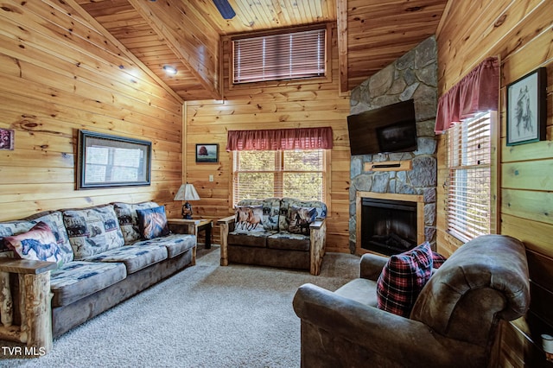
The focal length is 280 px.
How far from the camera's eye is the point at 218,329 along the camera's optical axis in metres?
2.32

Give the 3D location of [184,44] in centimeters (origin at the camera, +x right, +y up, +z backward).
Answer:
(-135, 205, -407)

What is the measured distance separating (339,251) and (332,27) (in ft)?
12.2

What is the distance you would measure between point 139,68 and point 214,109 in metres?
1.36

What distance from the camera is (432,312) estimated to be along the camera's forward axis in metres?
1.13

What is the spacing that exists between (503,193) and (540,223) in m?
0.40

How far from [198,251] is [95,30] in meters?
3.40

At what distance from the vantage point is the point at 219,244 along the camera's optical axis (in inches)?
201

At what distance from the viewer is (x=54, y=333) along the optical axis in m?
2.12

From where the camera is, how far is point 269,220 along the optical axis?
4.28 metres

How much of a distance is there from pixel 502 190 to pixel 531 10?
3.52 ft

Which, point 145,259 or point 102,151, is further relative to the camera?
point 102,151

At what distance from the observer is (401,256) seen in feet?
4.85

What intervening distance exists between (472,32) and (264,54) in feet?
10.9

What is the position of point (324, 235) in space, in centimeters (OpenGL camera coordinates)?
(73, -79, -423)

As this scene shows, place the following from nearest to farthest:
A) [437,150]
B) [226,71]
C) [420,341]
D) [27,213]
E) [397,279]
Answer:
[420,341] → [397,279] → [27,213] → [437,150] → [226,71]

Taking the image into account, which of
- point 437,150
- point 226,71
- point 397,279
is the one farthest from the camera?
point 226,71

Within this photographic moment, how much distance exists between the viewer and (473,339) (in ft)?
3.44

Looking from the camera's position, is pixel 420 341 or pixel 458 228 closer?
pixel 420 341

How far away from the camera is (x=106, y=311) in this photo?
262cm

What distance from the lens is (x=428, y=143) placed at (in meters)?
3.43

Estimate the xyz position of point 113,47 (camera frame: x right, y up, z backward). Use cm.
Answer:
(-217, 183, -369)

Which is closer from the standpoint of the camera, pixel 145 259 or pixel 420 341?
pixel 420 341
